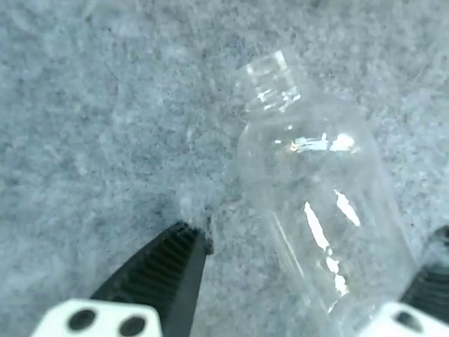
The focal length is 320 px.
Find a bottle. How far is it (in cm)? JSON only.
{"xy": [312, 172], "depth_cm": 11.8}
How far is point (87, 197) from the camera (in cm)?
10.8
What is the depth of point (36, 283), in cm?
11.0
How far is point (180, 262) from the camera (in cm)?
10.1
